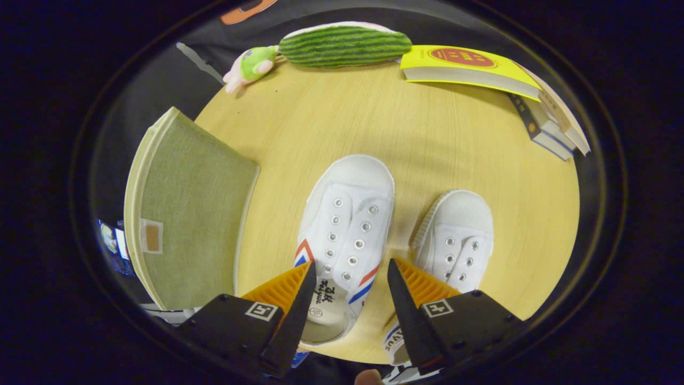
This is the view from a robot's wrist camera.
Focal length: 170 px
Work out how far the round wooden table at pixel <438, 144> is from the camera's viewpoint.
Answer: Approx. 8.0 inches
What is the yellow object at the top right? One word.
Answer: Book
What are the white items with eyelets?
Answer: A pair of shoes
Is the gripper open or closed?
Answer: It is open
